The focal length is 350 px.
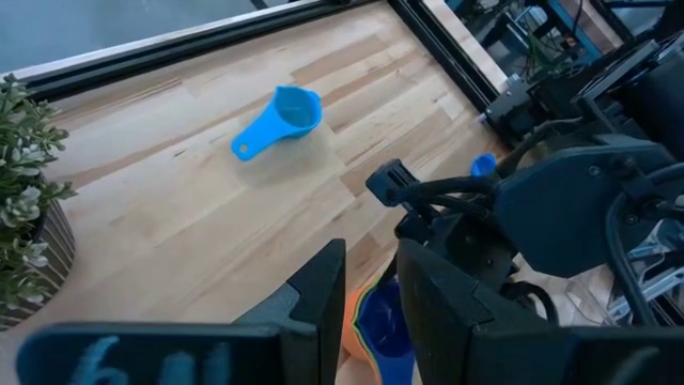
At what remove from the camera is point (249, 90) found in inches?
18.37

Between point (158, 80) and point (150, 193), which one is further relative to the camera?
point (158, 80)

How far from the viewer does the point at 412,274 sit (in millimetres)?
91

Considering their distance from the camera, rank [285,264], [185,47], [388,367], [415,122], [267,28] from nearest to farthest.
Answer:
[388,367] < [285,264] < [185,47] < [267,28] < [415,122]

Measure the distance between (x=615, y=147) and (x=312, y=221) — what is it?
32.6 centimetres

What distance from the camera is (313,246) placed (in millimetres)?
423

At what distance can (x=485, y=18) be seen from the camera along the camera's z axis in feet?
8.30

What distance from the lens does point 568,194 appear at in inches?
6.61

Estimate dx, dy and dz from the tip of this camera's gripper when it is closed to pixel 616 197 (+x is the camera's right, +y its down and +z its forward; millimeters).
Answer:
(118, -18, 52)

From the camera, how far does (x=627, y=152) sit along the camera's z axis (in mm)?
157

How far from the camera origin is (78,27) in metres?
1.26

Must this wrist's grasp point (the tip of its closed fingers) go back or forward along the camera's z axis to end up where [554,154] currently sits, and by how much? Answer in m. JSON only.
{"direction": "forward", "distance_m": 0.059}

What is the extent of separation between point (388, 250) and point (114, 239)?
315 millimetres

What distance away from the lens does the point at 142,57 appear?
0.40 m

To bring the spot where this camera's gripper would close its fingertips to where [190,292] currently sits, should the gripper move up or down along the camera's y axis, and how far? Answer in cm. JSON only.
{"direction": "down", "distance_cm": 7.8}

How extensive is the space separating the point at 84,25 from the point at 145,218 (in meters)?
1.37

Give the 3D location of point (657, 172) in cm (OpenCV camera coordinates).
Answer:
(14.2, -1.0, 15.5)

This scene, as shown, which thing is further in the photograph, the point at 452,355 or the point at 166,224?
the point at 166,224

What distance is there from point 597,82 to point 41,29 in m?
1.66

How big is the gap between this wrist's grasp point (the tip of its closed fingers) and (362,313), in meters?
0.26

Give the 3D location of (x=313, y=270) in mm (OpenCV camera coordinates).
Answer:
(-7, 18, 82)

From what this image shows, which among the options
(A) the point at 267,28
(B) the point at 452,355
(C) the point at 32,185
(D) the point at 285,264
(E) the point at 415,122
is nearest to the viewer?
(B) the point at 452,355

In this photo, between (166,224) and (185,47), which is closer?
(166,224)

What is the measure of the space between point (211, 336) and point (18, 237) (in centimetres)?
20.3

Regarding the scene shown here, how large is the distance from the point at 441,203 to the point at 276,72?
0.34 meters

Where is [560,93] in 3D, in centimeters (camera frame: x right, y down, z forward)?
(36.0, -16.9, 57.1)

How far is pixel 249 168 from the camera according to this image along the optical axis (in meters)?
0.42
